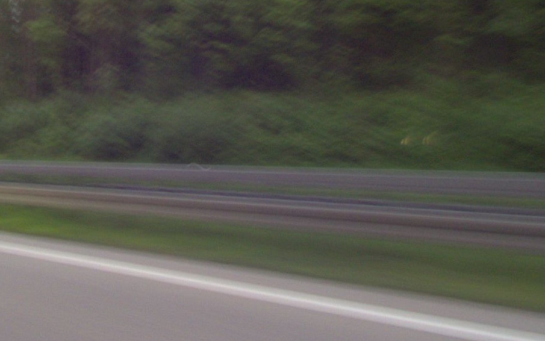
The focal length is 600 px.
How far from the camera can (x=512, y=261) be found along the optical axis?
282 inches

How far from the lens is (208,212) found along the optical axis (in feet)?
27.1

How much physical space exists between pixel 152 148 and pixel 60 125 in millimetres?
12010

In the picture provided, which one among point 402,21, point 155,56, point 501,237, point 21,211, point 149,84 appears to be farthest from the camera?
point 155,56

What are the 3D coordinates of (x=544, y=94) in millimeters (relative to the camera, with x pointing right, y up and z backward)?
(13050, 3708, -33055)

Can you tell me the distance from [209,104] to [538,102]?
1776 centimetres

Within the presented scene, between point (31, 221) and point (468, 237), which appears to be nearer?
point (468, 237)

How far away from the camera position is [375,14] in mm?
38591

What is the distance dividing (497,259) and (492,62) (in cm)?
3390

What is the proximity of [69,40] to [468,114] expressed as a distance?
4104 centimetres

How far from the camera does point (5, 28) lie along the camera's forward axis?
7038 cm

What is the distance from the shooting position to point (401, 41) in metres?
39.0

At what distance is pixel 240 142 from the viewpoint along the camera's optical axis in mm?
37568

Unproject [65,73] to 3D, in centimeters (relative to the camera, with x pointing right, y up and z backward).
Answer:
(-2124, 975, -5933)

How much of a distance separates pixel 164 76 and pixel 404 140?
25307 mm

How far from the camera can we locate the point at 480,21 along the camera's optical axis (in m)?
44.0

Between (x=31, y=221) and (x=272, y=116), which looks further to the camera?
(x=272, y=116)

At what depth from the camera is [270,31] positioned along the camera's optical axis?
40.6 metres

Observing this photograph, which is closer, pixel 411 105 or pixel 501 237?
pixel 501 237

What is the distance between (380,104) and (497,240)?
30.5 m

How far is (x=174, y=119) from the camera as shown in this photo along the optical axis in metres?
39.1

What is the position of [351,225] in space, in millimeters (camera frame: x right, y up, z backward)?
(861, -594, -7234)

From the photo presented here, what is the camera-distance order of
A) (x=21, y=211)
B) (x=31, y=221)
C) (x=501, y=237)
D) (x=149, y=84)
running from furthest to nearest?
(x=149, y=84) → (x=21, y=211) → (x=31, y=221) → (x=501, y=237)
